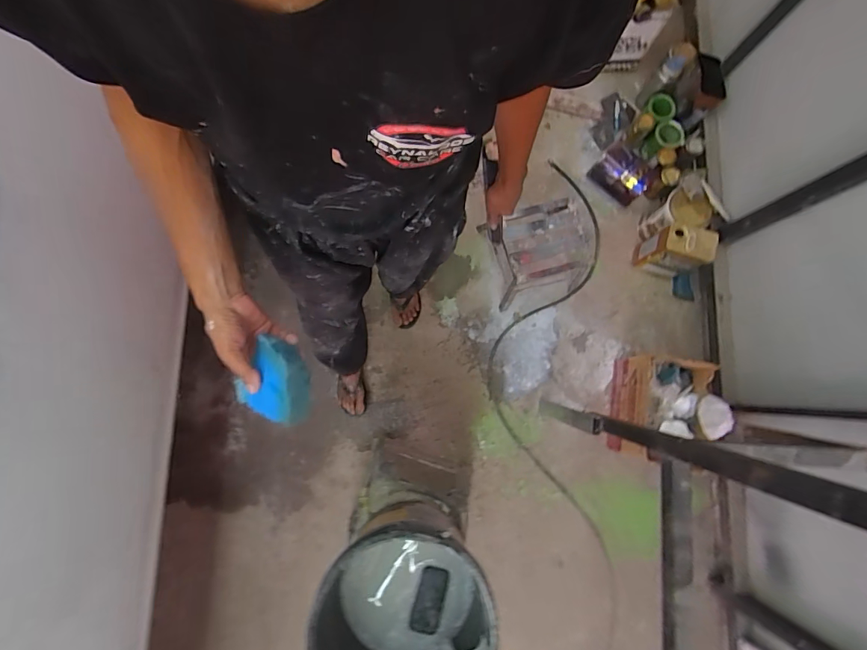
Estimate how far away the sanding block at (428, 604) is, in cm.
84.2
